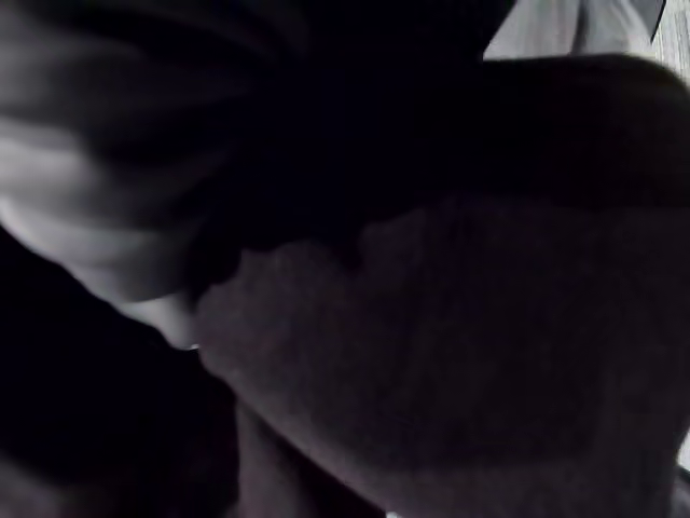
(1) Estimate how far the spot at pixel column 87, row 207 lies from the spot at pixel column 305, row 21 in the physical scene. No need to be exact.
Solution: 5 cm
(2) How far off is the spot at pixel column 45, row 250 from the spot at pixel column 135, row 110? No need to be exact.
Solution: 3 cm
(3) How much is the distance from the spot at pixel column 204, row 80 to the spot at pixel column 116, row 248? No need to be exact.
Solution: 3 cm
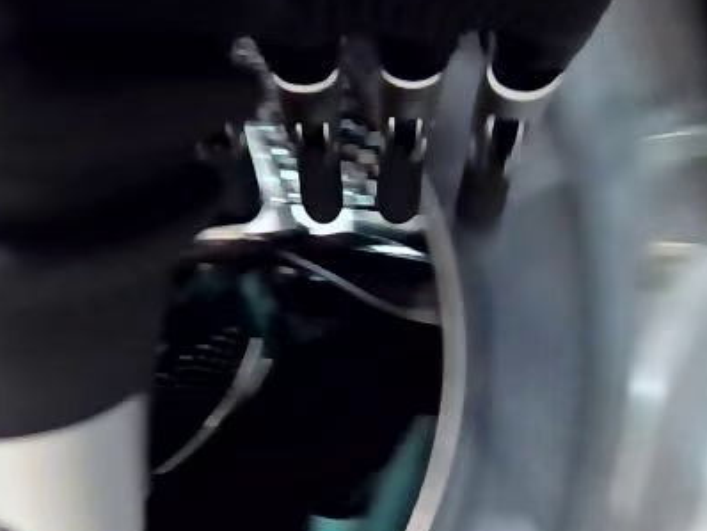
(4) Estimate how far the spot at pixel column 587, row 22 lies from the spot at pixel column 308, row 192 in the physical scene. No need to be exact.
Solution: 9 cm
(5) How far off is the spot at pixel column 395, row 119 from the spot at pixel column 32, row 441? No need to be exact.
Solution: 10 cm
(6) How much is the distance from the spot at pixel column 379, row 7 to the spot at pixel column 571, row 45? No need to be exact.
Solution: 3 cm
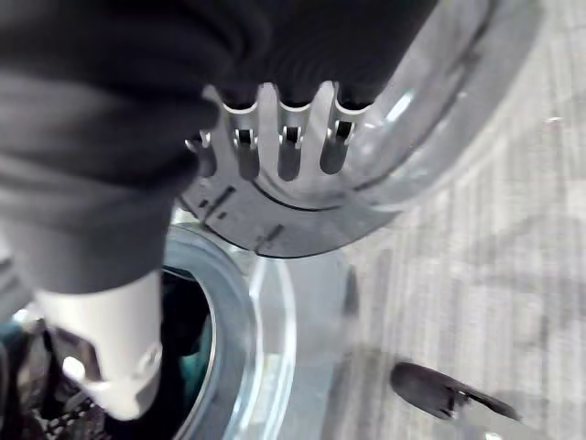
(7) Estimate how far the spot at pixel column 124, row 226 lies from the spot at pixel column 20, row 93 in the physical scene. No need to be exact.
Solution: 3 cm
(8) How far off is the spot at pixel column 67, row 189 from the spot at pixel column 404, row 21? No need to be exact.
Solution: 8 cm
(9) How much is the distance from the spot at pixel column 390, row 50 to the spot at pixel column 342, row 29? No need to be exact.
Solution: 2 cm
